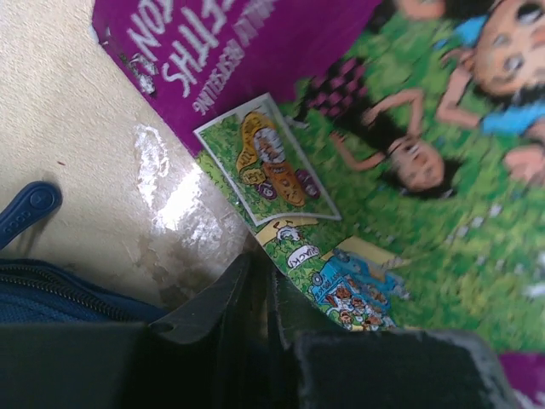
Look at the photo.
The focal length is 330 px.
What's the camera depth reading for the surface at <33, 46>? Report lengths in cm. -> 11.9 cm
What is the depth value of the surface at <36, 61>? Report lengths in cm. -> 12.1 cm
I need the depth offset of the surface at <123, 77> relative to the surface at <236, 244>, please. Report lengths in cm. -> -2.2 cm
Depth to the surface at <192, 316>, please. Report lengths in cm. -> 7.9 cm
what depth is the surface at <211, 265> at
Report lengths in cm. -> 14.7 cm
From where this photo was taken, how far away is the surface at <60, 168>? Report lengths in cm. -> 13.3 cm
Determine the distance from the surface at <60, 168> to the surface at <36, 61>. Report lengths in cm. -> 4.0 cm
